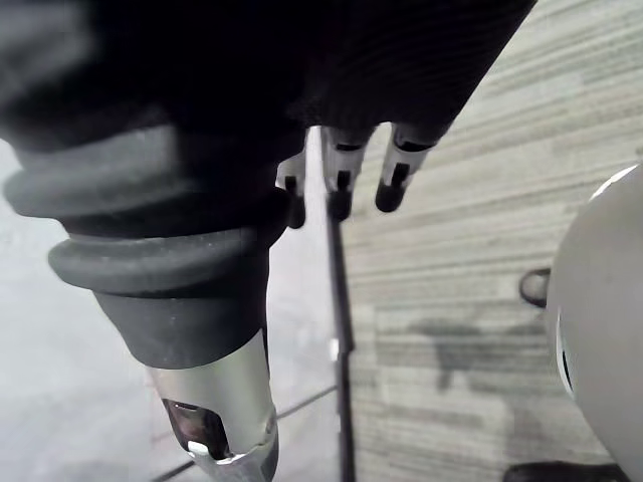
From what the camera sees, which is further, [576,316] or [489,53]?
[576,316]

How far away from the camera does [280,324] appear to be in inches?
20.48

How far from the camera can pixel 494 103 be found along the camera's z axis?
0.571m

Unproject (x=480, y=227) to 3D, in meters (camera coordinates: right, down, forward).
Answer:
(0.310, -0.051, 0.571)

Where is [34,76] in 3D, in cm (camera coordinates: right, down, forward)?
(-3.8, -2.4, 4.1)

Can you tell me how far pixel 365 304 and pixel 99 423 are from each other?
50.9 cm

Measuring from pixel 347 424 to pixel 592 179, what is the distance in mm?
636

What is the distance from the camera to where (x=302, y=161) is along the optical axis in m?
0.134

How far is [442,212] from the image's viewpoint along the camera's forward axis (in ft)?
1.998

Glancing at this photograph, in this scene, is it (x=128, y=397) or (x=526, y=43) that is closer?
(x=128, y=397)

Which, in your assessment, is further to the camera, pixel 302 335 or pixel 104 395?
pixel 302 335

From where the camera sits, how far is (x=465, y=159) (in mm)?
592

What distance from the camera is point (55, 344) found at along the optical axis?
0.264 metres

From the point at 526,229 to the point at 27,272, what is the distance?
669 millimetres

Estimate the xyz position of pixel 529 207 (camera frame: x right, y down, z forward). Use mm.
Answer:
(374, -83, 532)

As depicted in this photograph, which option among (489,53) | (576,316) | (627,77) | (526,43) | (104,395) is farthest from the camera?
(526,43)

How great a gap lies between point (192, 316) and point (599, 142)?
0.668 m

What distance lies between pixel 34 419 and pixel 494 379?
62.8 centimetres

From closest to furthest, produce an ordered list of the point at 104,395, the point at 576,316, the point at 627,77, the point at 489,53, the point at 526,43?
the point at 489,53 → the point at 576,316 → the point at 104,395 → the point at 627,77 → the point at 526,43

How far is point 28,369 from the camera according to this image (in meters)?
0.247

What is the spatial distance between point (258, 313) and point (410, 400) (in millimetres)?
638

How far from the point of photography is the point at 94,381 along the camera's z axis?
0.935ft

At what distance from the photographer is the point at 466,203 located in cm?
58.6
